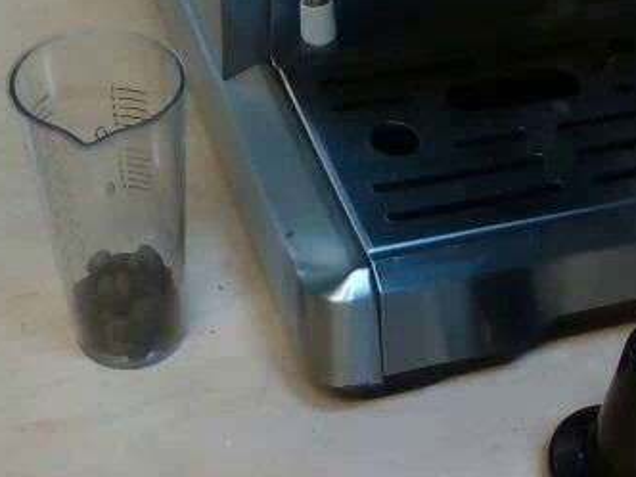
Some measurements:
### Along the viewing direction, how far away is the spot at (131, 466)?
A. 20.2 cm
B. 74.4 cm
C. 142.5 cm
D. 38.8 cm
D

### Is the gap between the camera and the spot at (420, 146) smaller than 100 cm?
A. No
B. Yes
B

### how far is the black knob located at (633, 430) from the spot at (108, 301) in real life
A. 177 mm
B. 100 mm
A

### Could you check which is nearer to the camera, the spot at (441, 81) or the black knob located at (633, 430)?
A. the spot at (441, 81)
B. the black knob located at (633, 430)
B

